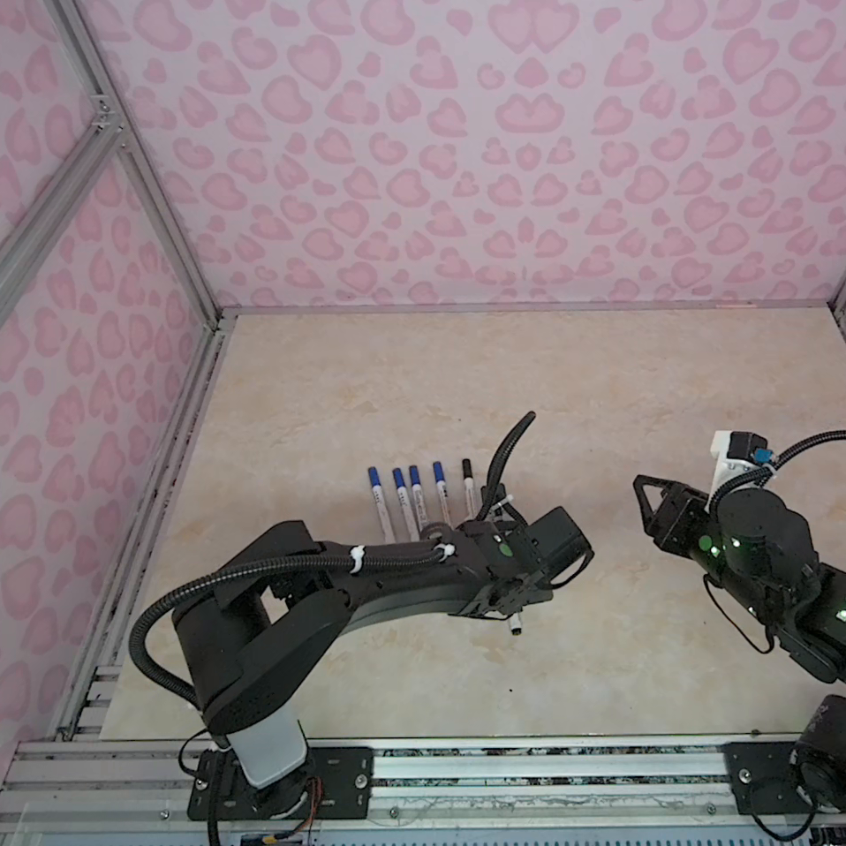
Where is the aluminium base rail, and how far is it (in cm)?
(560, 778), 76.2 cm
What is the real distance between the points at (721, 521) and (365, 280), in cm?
83.3
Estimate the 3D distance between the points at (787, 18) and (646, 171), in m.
0.28
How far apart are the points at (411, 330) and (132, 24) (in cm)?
60.7
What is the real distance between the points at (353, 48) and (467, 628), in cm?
79.7
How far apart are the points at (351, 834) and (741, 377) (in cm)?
86.5
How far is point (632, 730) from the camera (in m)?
0.79
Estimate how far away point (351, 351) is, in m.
1.18
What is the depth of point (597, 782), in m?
0.76
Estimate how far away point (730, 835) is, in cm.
71.6
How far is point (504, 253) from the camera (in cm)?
117.5
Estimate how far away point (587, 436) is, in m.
1.05
